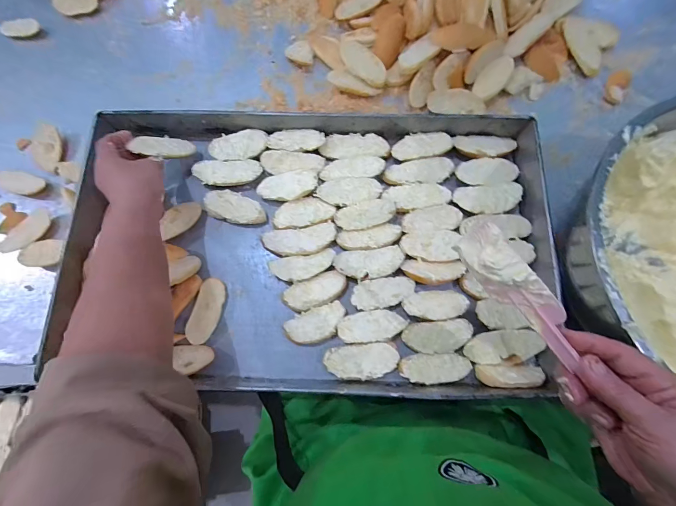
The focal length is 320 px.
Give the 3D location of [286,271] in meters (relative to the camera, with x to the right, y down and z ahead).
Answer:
(-0.069, 0.024, 0.421)

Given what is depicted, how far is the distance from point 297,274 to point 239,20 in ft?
1.551

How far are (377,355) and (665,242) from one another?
423 mm

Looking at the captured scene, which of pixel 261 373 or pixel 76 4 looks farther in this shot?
pixel 76 4

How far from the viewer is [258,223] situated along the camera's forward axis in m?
0.453

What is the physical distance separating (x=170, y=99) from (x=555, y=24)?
644mm

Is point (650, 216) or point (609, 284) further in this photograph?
point (650, 216)

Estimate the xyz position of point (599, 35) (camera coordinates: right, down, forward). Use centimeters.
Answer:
(44.0, -36.7, 53.2)

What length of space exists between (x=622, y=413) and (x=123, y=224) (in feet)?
1.487

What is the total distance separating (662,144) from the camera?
0.388m

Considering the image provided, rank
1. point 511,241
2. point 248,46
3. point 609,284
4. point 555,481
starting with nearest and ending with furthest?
1. point 555,481
2. point 609,284
3. point 511,241
4. point 248,46

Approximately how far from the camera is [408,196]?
455 millimetres

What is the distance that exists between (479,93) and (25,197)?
0.714m

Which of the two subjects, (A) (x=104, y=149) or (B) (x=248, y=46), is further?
(B) (x=248, y=46)

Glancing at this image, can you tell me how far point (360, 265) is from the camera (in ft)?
1.384

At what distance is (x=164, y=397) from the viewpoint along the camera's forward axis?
233 mm

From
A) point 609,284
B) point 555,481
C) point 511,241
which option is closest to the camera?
point 555,481

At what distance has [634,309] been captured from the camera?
0.380 metres

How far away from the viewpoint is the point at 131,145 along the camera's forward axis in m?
0.418

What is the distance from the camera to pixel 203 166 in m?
0.457

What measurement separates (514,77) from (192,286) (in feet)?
1.906

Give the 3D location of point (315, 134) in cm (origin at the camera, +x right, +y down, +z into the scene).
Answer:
(-3.4, -17.3, 46.4)

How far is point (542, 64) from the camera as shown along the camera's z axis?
1.696 ft
